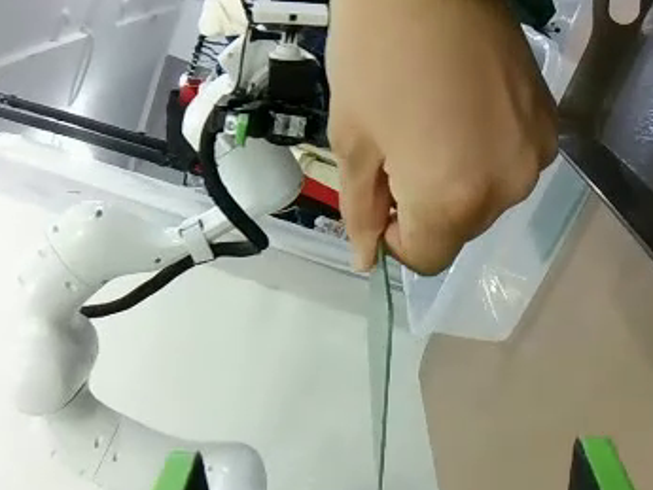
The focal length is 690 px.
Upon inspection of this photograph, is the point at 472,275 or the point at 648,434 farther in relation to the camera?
the point at 472,275

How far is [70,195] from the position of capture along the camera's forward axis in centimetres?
200.4

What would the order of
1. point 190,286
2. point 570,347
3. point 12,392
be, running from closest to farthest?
point 570,347, point 12,392, point 190,286

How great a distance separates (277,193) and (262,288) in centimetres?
112.8

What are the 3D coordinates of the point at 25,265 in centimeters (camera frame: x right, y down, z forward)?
(-38.5, 2.4, 81.4)

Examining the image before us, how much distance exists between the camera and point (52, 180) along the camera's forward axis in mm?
2032

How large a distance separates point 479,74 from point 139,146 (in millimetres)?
2051

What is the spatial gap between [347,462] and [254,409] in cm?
35.6

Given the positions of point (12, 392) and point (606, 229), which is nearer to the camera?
point (606, 229)

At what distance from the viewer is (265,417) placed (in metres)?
2.096

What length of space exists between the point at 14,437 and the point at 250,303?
1063 millimetres

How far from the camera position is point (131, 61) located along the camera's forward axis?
5.200m

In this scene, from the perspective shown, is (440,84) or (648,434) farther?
(648,434)

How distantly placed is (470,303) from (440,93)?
17.30 inches

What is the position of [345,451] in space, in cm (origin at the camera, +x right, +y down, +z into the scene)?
(5.6, 66.4, 212.9)

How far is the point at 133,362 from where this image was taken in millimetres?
2047

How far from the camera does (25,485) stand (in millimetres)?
2286

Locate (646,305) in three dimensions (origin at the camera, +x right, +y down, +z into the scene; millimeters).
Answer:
(244, 46, 480)

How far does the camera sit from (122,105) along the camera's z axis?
536.7 centimetres

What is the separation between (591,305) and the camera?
0.563m

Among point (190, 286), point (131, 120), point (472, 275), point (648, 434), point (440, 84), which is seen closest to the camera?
point (440, 84)

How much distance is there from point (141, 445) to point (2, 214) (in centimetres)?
127.5

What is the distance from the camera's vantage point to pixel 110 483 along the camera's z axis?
0.858 metres
